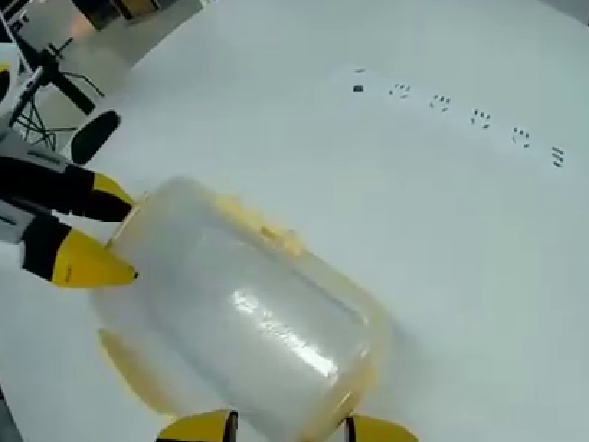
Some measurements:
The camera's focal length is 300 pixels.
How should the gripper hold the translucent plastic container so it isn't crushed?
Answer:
Gently, by its edge or rim
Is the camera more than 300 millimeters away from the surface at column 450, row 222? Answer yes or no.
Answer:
no
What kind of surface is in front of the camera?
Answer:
A smooth white tabletop
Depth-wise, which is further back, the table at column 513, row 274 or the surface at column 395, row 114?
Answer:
surface at column 395, row 114
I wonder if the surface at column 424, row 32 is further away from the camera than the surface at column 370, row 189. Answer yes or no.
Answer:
yes
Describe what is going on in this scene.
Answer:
A translucent container with yellowish edges is tilted over a white table, with dark, yellow-tipped gripper fingers at its left end. More yellow-tipped fingers show at the bottom of the view. A strip with small dark marks is on the table, and dark equipment and cables are in the background.
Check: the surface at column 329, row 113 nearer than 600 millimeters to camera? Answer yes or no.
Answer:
yes
